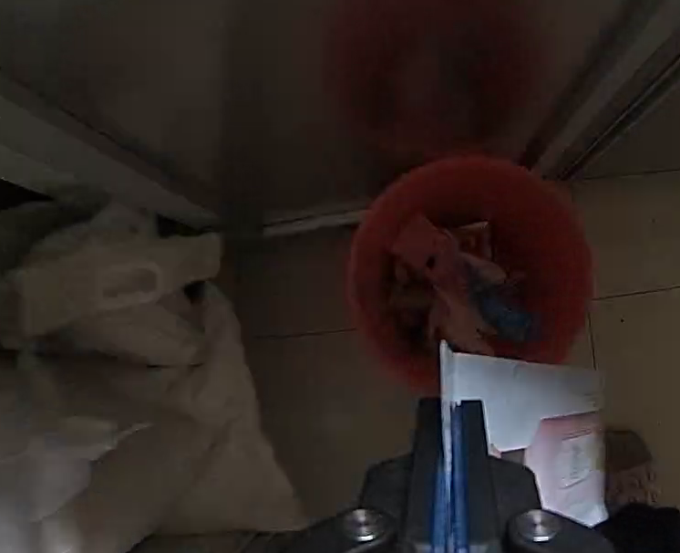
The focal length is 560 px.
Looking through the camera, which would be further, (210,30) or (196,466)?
(196,466)

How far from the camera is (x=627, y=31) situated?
0.837 feet

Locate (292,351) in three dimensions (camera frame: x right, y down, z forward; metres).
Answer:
(-0.060, 0.091, 0.680)

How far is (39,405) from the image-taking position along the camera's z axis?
1.091 ft

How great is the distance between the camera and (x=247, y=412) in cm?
55.6

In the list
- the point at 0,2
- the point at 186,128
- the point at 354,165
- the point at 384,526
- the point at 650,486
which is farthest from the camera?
the point at 650,486

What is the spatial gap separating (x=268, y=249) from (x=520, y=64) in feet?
1.468

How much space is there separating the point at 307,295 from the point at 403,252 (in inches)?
7.82

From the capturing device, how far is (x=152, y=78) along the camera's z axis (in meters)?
0.250

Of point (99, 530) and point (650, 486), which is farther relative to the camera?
point (650, 486)

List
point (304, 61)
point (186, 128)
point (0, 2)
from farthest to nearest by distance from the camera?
point (186, 128)
point (304, 61)
point (0, 2)

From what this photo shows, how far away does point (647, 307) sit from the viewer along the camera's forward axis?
0.620 meters

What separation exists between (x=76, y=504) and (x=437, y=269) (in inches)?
14.41

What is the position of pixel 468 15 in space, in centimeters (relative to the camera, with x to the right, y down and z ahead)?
(5.6, -12.3, 23.7)

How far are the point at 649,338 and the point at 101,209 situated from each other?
62.2 cm

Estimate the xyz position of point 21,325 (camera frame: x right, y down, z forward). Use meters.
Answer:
(-0.244, 0.036, 0.372)

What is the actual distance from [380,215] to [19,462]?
0.336 m

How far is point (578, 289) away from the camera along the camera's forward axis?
44.7cm

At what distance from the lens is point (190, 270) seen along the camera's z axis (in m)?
0.512

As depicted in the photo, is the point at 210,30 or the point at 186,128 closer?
the point at 210,30

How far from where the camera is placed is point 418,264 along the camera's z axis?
51.3 centimetres

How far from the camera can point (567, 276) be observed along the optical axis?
1.527ft

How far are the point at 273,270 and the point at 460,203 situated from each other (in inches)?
10.42
